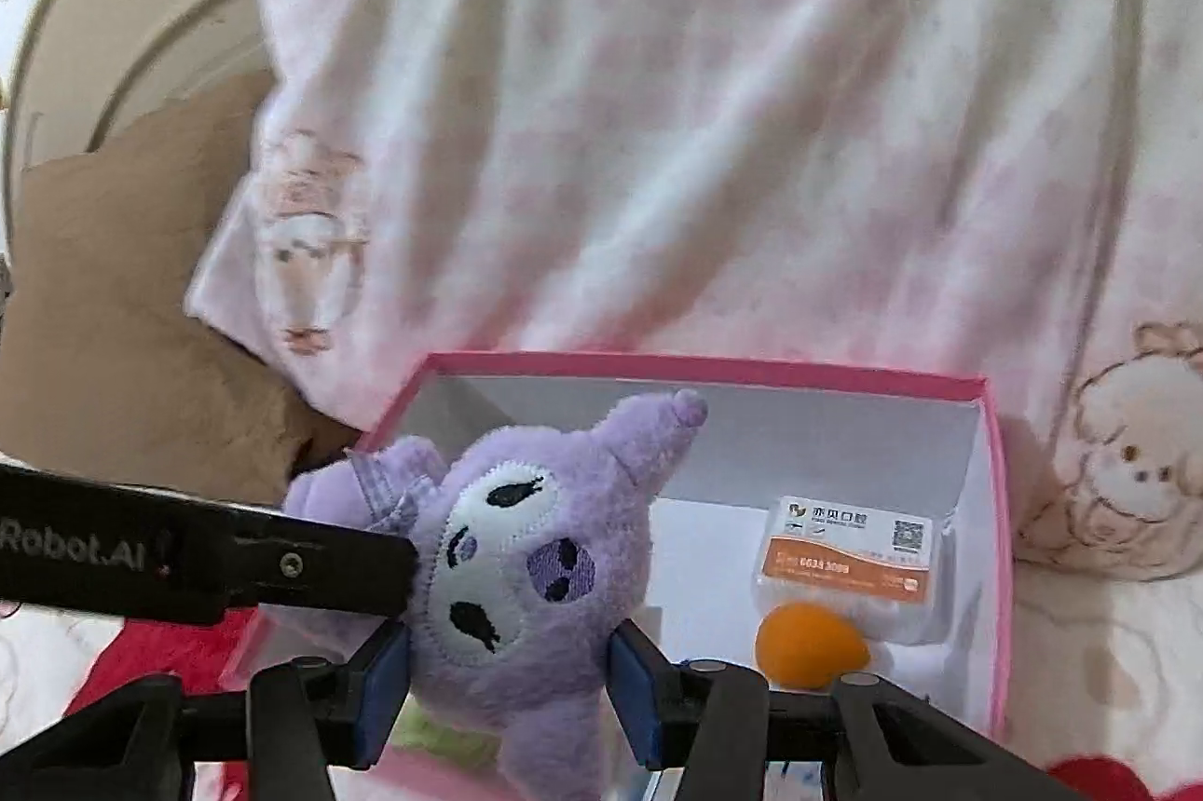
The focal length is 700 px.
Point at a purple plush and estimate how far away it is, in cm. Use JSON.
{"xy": [535, 535], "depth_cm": 13.4}
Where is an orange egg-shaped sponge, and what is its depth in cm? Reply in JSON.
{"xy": [803, 644], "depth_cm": 27.3}
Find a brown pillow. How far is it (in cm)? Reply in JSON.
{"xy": [110, 387], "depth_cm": 53.2}
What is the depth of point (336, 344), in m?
0.40
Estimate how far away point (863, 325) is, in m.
0.28
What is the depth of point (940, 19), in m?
0.19
